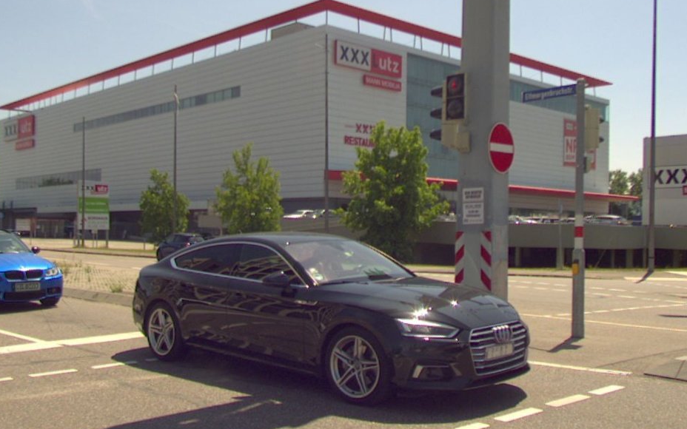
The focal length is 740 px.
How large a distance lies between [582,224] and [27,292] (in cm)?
952

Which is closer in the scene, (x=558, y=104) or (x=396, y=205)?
(x=558, y=104)

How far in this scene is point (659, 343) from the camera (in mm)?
10074

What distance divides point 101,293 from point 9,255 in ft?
6.40

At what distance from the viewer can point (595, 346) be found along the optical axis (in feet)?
31.4

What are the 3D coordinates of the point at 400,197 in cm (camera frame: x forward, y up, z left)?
(3982, 92, -297)

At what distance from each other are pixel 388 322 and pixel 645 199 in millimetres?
34602

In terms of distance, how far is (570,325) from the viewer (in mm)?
12136

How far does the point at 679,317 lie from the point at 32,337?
11279 millimetres

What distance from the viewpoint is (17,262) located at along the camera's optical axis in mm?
13267

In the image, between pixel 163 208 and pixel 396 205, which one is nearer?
pixel 396 205

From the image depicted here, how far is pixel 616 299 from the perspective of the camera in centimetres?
1868

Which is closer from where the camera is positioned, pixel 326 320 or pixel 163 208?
pixel 326 320

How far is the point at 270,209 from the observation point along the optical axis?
52525 millimetres

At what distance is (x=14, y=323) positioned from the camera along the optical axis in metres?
11.3

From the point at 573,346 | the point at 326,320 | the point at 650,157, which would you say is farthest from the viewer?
the point at 650,157

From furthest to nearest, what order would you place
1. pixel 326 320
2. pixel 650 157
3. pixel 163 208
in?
pixel 163 208 → pixel 650 157 → pixel 326 320

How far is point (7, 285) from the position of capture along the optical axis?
1275 cm

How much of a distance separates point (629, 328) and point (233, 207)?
4066cm

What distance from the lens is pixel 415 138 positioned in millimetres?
41103

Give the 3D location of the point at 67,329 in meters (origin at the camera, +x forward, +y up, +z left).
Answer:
(10.34, -1.61, 3.96)

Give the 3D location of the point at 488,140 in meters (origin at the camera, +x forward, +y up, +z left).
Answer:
(8.58, 0.82, -1.64)

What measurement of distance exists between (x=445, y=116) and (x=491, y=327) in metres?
3.48
